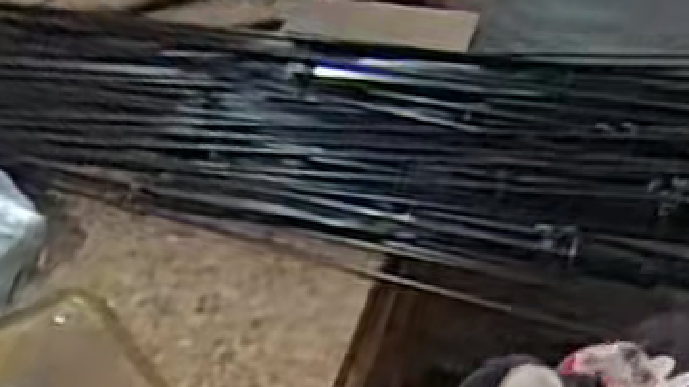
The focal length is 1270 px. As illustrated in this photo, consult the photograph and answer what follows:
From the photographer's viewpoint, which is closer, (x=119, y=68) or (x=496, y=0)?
(x=119, y=68)

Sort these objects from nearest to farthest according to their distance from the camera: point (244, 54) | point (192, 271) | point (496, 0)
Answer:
point (192, 271) < point (244, 54) < point (496, 0)

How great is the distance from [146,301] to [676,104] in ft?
0.919

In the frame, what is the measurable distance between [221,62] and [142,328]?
182 mm

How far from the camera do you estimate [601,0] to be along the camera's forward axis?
115.6 cm

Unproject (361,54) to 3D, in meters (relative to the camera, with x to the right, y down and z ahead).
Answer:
(0.009, -0.075, 0.690)

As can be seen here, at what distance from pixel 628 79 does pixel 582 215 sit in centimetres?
9.2

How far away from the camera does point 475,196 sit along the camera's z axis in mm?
630

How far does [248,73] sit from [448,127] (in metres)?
0.122

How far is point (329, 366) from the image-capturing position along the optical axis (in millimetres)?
582

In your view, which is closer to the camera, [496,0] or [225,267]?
[225,267]

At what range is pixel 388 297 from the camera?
0.615 meters

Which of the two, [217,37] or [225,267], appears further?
[217,37]

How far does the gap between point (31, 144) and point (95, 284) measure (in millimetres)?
105

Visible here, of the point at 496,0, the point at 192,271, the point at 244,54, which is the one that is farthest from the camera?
the point at 496,0

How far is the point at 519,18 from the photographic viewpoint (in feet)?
3.985

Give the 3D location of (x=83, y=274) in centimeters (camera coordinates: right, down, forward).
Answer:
(-13.4, 4.2, 64.3)

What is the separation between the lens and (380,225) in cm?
63.7

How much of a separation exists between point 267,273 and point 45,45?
8.60 inches

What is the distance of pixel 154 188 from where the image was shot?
66.9 centimetres

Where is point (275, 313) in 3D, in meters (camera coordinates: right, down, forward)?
(-0.033, 0.058, 0.608)

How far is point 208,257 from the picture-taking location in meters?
0.643

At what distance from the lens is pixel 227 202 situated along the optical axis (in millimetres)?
660
